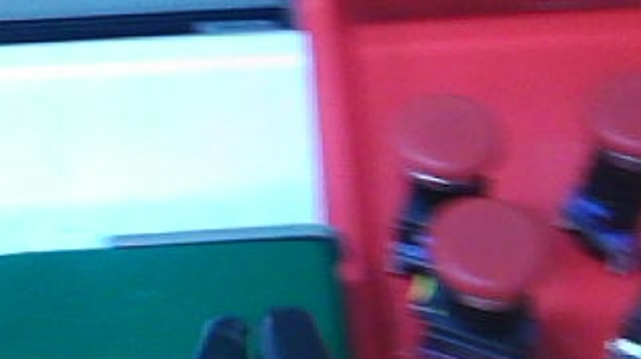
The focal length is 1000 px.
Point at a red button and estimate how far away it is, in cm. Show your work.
Pixel: (449, 134)
Edge pixels: (396, 138), (500, 138)
Span in the image = 500 - 396 = 104 px
Actual span ~ 3.5 cm
Depth = focal length * actual span / span in the image = 1000 * 3.5 / 104 = 33.7 cm
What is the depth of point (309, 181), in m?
0.438
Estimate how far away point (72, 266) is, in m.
0.331
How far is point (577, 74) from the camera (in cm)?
46.6
